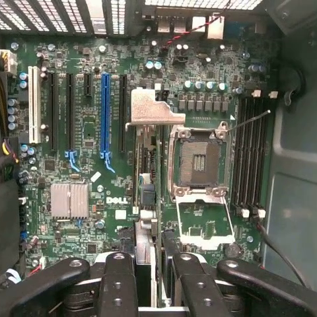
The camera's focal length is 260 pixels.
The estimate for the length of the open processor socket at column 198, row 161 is 139 millimeters.
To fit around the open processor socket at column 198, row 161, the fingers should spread 75 millimeters.
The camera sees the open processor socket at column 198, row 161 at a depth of 320 millimeters.
